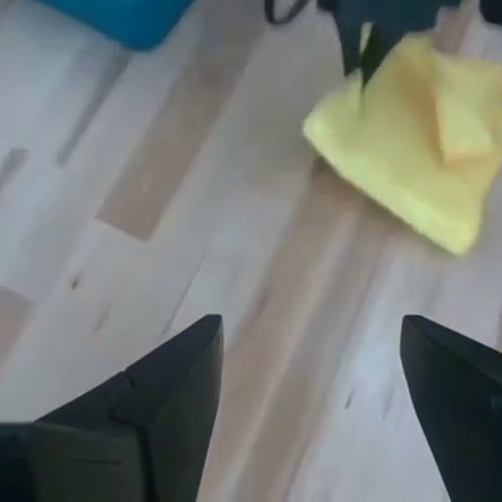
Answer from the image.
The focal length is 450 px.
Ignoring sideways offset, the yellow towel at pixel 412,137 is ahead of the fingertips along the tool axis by 25.0cm.
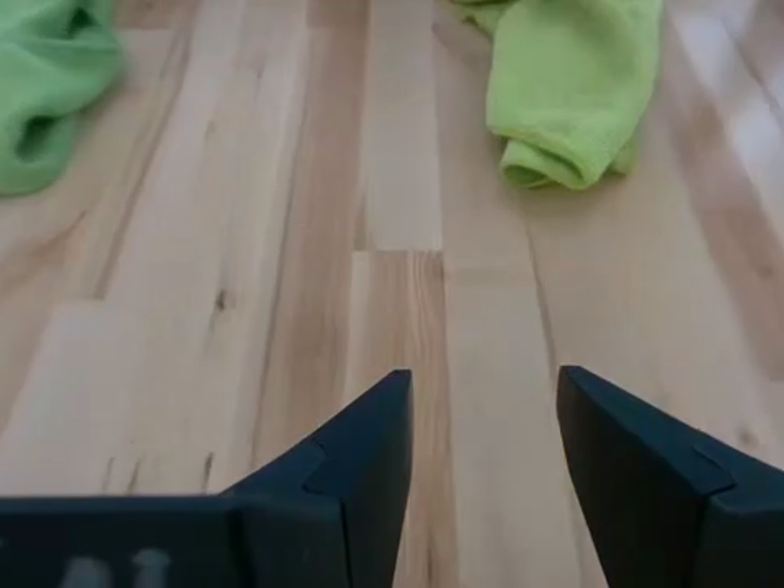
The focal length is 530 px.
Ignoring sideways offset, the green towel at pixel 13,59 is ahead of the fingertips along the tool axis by 20.0cm.
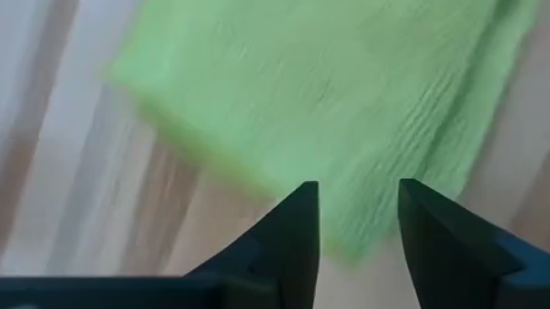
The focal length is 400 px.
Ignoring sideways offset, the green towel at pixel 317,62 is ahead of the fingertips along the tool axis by 7.6cm.
